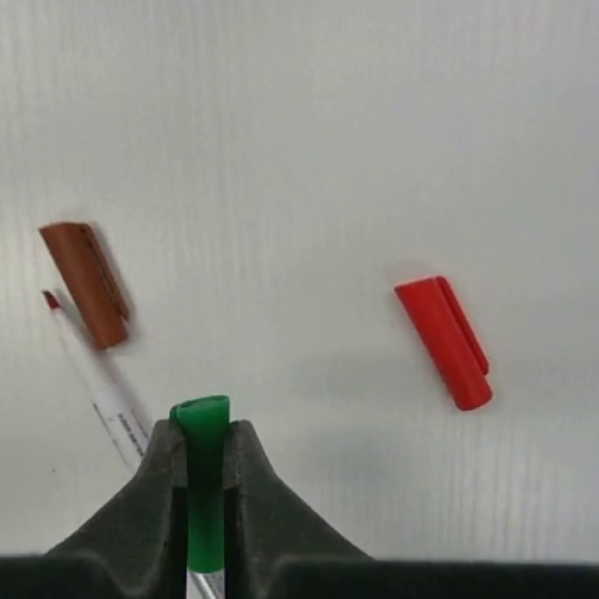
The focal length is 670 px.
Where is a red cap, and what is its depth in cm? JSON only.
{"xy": [430, 301], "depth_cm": 18.8}
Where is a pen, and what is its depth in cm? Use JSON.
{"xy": [117, 414], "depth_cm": 21.0}
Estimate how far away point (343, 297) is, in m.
0.20
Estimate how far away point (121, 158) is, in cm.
20.3
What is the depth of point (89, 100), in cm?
20.1
